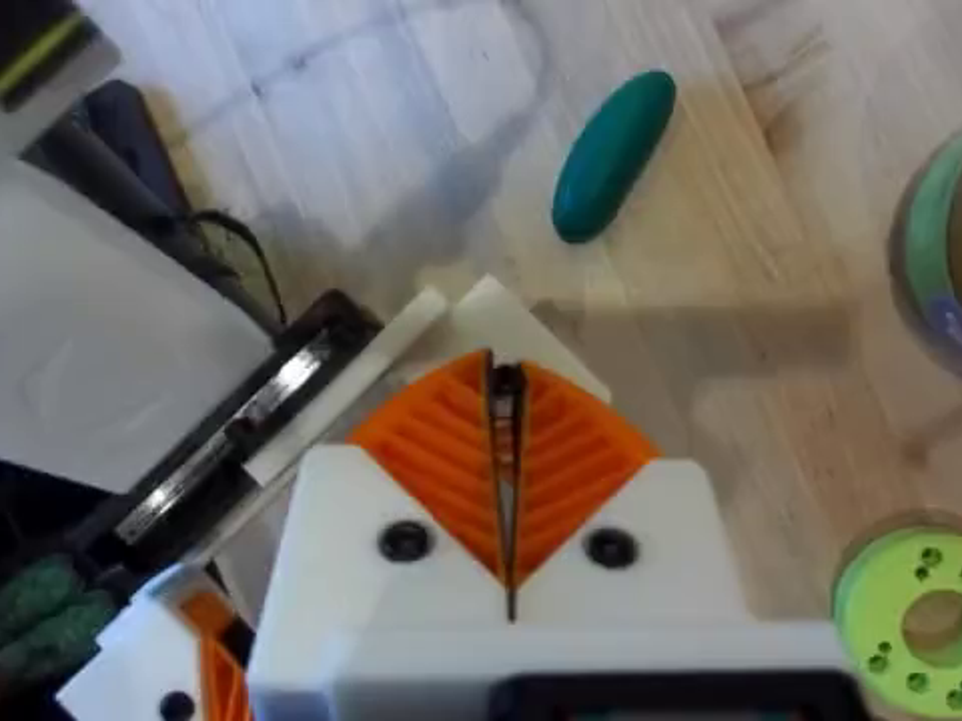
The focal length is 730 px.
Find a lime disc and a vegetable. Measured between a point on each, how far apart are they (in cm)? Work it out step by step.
Lime disc: at (934, 605), depth ≈ 35.9 cm
Vegetable: at (612, 155), depth ≈ 34.1 cm
Offset in the image plane ≈ 27.0 cm
Depth offset = 35.9 − 34.1 = 1.8 cm
Total distance = √(offset in the image plane² + depth offset²) = √(27.0² + 1.8²) = 27.1 cm
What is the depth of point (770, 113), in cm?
35.8
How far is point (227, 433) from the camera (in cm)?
19.4
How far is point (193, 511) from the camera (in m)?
0.21
